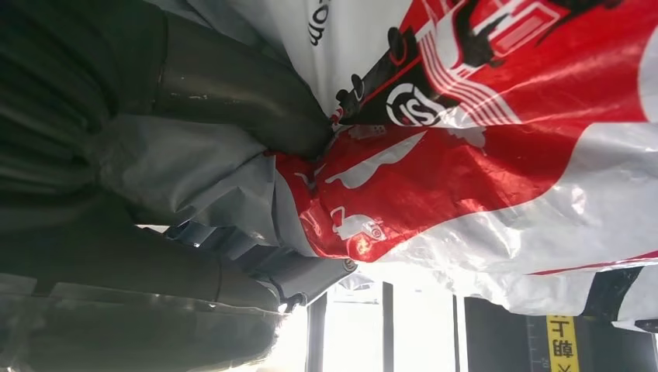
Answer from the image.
Relative to the camera, pixel [562, 345] sits at a depth of 11 inches.
The distance between the camera and pixel [611, 326] comes out to 11 inches.
Along the camera's viewing axis, pixel [502, 325] is 12 inches out.
Seen from the camera, pixel [569, 344] lies at a depth of 11 inches.
The distance between the lens and pixel [609, 347] is 11 inches.
The range from the camera to pixel [480, 317] is 12 inches.
The z-distance from the camera to pixel [472, 334] is 12 inches.
